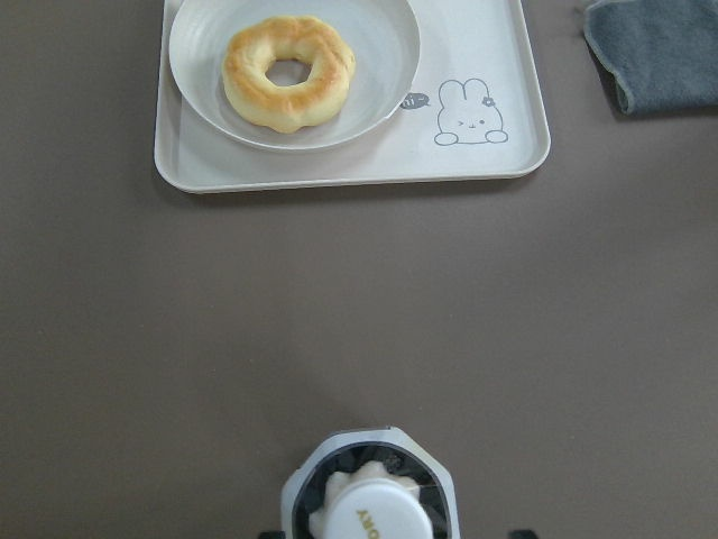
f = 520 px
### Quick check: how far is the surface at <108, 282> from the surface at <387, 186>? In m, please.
0.218 m

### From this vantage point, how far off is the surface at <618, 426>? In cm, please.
35.4 cm

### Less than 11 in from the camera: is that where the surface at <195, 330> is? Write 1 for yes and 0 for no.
0

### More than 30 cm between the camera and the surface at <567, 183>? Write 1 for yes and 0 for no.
1

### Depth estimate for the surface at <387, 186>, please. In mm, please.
407 mm

